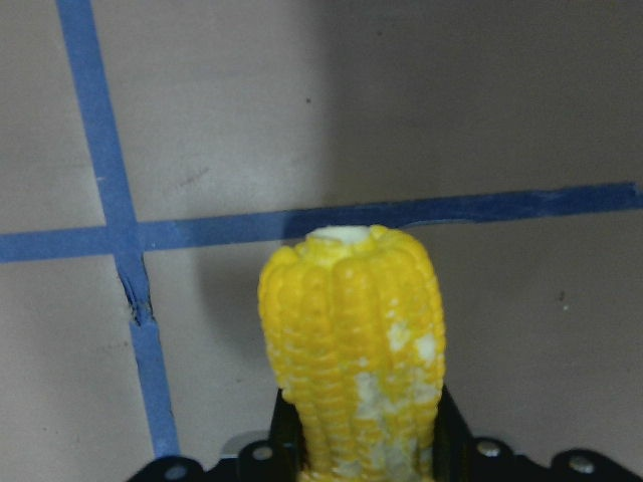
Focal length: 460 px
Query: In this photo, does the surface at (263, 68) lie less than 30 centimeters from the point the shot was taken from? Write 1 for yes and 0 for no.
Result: 1
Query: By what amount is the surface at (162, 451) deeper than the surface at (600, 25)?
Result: 3.8 centimeters
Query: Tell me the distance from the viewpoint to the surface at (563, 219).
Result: 17.4 centimeters
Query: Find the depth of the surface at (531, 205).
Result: 17.2 centimeters
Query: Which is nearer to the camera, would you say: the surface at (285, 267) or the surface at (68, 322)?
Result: The surface at (285, 267)
